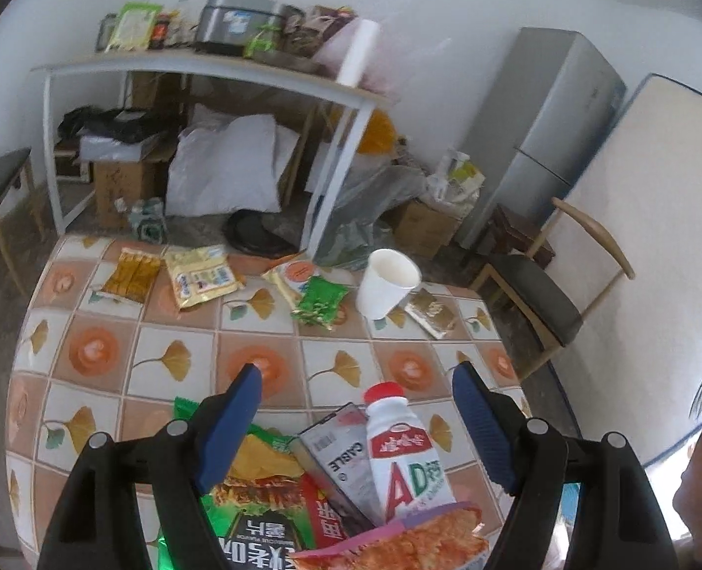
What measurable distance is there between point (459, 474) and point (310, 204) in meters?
1.337

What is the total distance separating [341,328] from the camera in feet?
1.318

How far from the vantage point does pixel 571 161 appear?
139.1cm

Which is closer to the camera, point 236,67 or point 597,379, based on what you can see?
point 236,67

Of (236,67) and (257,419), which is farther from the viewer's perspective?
(236,67)

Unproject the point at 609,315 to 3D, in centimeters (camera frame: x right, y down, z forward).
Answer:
(120.8, 13.9, 102.7)

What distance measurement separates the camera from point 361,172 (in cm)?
144.1

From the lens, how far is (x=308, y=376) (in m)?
0.330

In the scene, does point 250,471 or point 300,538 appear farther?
point 250,471

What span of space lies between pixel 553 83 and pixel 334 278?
5.468 feet

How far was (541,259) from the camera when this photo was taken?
49.01 inches

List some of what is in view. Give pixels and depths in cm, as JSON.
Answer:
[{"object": "tiled table", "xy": [125, 351], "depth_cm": 25.8}, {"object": "grey fridge", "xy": [539, 125], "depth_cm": 125.5}, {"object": "wooden chair", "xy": [544, 297], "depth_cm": 89.3}, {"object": "white desk", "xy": [209, 71], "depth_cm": 55.2}, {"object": "grey packet", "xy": [337, 459], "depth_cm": 23.3}, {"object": "white paper cup", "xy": [386, 282], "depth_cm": 37.3}]

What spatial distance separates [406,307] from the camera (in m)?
0.463

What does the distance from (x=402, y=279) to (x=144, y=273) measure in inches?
13.67

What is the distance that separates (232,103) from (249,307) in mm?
1534

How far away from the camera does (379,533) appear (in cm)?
15.3

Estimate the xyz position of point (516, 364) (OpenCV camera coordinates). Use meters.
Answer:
(0.763, 0.365, 1.221)

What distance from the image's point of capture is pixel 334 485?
0.213 meters
